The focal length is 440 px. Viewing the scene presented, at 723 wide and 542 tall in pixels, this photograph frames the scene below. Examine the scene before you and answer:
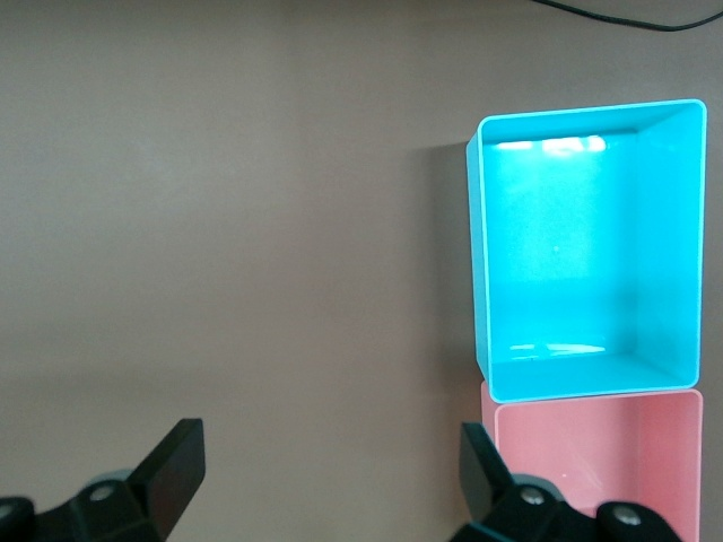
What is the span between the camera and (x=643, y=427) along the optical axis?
1.975 feet

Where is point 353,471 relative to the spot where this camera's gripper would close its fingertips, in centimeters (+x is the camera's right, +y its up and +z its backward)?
(-0.5, -22.3, -45.5)

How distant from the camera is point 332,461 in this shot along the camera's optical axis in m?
0.62

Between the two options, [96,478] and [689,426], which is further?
[96,478]

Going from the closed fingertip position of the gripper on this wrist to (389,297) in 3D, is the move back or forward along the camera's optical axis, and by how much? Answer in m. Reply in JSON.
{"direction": "forward", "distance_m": 0.421}

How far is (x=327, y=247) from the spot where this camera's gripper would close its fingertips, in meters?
0.42

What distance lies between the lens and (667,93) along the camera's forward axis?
0.55m

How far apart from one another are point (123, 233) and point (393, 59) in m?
0.42

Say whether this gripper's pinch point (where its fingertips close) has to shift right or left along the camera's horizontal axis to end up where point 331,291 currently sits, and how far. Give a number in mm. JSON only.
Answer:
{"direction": "left", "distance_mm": 33}

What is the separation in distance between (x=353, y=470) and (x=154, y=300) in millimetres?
362

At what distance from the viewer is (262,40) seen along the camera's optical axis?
541mm

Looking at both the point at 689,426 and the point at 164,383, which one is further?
the point at 164,383

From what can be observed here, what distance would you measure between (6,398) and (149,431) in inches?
8.03

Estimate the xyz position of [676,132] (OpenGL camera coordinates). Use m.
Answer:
(0.356, 0.160, -0.495)

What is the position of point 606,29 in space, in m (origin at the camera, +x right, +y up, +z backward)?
(0.300, 0.301, -0.537)

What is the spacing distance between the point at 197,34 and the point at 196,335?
0.39m

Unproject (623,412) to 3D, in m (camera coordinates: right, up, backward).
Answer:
(0.360, -0.195, -0.604)

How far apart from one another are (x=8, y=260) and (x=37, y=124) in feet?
0.60

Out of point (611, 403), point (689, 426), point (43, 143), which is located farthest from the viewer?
point (611, 403)

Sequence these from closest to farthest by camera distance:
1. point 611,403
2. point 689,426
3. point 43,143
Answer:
1. point 689,426
2. point 43,143
3. point 611,403

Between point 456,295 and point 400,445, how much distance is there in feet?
0.74

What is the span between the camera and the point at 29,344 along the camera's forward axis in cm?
59.5

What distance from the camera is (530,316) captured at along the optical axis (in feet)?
1.93

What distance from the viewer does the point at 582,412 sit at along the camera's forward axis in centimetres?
60.4

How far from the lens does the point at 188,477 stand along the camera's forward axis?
13.6 cm

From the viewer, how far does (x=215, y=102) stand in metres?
0.55

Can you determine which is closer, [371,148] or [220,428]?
[371,148]
